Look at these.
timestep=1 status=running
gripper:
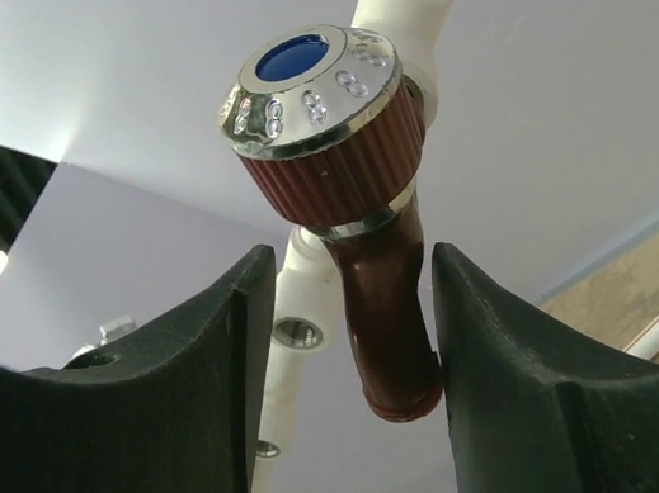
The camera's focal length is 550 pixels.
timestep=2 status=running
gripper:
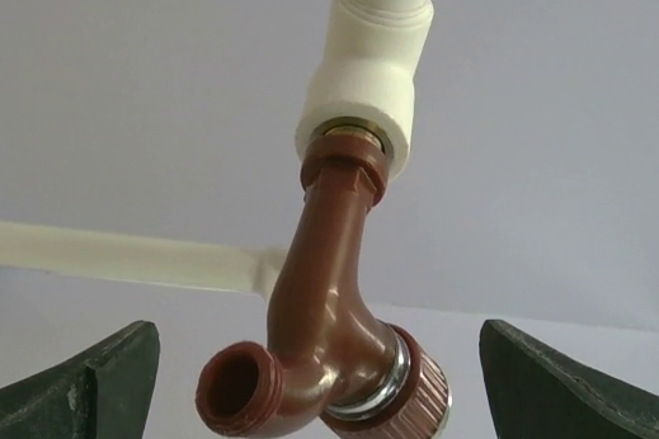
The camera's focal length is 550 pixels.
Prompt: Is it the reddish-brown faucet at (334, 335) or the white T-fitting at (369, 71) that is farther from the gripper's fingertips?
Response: The white T-fitting.

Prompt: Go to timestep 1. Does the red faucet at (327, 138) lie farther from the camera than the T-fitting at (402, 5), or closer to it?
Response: Closer.

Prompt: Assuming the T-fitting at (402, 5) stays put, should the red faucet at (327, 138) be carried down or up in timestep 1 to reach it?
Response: Up.

